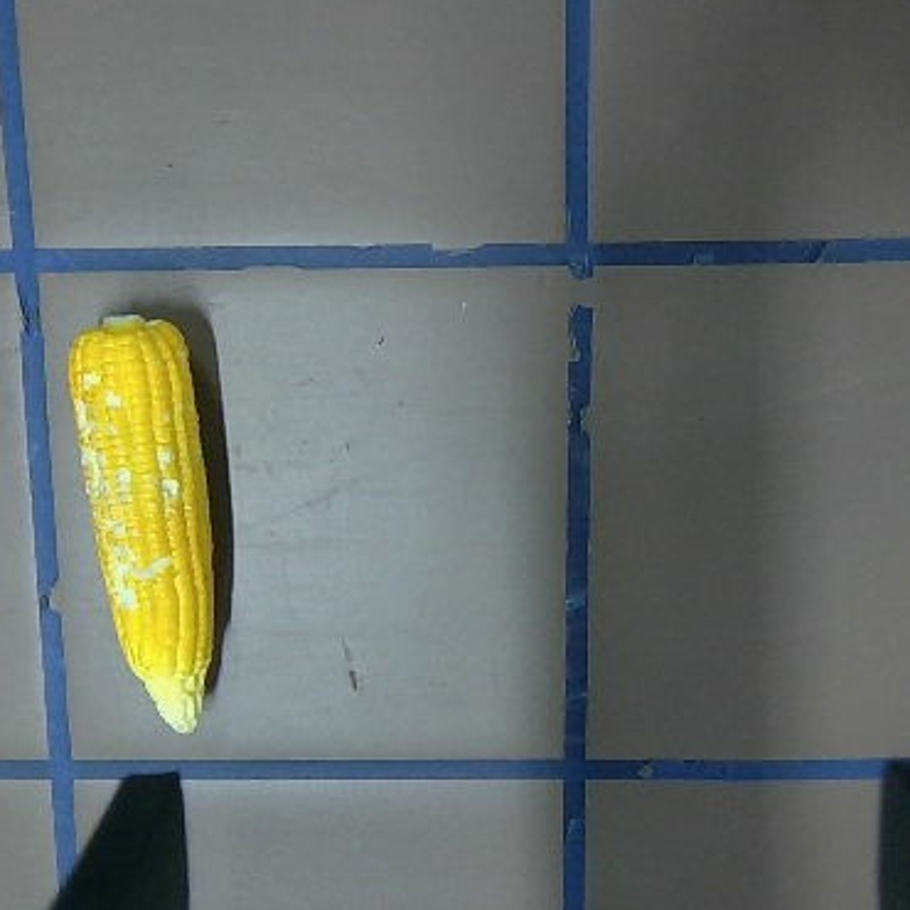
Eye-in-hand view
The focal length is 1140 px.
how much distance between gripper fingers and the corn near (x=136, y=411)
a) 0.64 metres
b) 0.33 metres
b
